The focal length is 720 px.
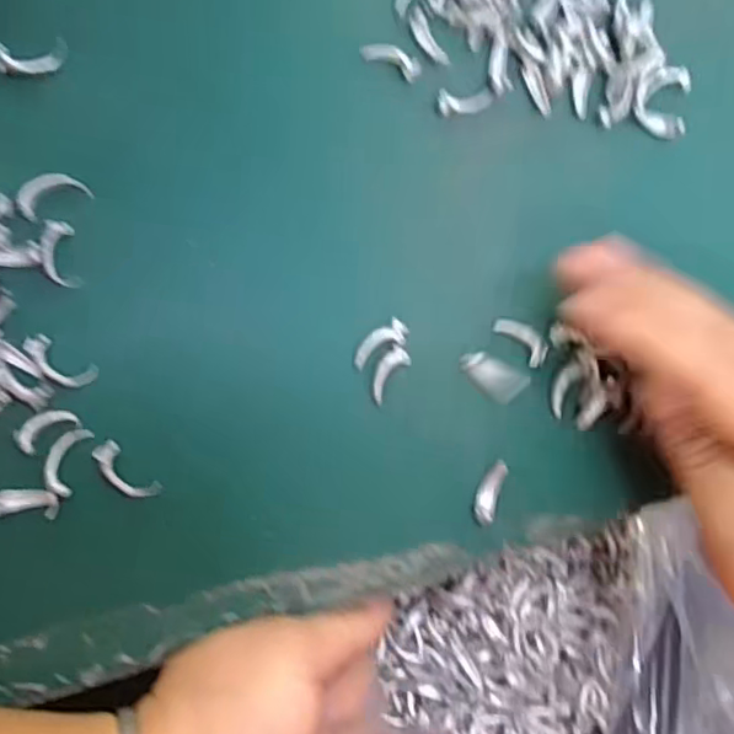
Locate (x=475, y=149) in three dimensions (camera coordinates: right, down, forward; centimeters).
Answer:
(3.8, -7.8, 26.2)

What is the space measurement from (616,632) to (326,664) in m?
0.17

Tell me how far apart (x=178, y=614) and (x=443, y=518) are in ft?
0.32

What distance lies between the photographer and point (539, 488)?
27.0 cm

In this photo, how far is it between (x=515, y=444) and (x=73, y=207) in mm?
174

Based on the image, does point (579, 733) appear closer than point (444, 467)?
No

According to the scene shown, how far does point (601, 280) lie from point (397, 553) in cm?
11.3

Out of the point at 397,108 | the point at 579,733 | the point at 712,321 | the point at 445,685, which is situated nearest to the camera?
the point at 712,321

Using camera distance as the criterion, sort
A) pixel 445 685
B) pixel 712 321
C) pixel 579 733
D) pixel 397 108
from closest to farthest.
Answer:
pixel 712 321 → pixel 397 108 → pixel 445 685 → pixel 579 733

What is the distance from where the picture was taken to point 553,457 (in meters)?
0.27

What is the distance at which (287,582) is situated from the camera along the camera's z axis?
248 millimetres

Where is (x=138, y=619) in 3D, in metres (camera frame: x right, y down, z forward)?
(-0.076, 0.083, 0.236)

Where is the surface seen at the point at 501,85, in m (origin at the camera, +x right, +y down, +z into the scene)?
(0.047, -0.102, 0.264)

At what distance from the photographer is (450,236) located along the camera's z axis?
261 millimetres

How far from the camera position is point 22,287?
0.727ft

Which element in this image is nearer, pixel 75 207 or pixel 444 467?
pixel 75 207

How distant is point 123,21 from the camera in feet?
0.77

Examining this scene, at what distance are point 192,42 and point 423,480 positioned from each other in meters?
0.17

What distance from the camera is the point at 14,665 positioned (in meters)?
0.23

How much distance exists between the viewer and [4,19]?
21.8cm

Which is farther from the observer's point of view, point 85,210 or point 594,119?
point 594,119

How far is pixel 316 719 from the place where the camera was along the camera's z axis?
22.6 centimetres

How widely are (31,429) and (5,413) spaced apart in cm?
1.0
